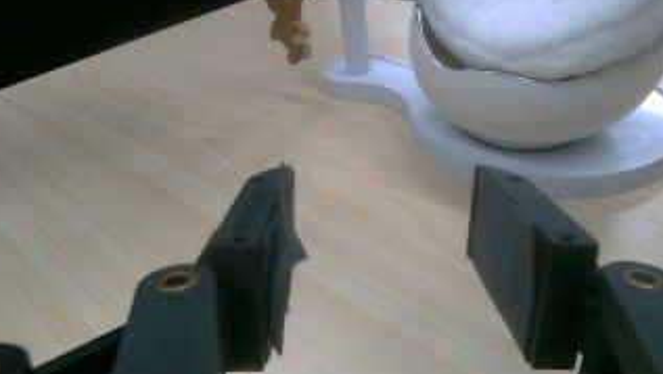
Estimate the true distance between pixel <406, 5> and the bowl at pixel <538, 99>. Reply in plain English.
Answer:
Somewhere around 382 millimeters.
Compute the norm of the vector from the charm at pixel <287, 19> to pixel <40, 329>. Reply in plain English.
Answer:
It's about 244 millimeters.
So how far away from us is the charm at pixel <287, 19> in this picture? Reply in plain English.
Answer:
That's 330 millimeters.
